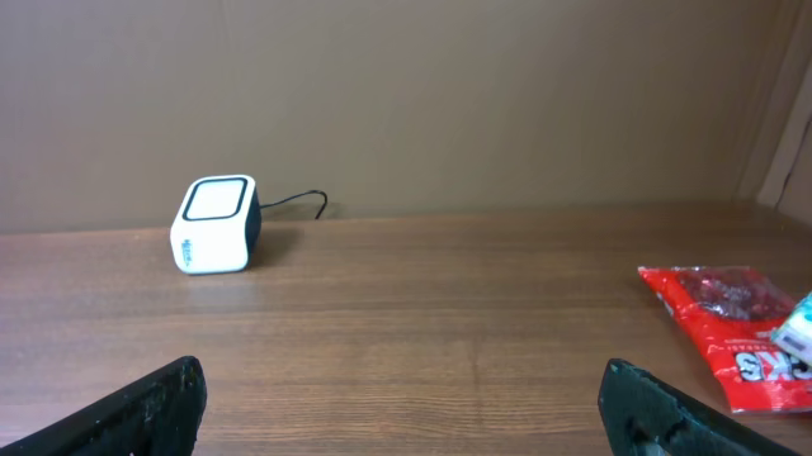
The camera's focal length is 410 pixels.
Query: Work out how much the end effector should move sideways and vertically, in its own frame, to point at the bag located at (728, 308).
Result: 0.281 m right, 0.139 m down
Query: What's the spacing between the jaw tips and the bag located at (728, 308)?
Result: Around 0.383 m
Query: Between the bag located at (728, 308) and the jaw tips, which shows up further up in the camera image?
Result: The bag located at (728, 308)
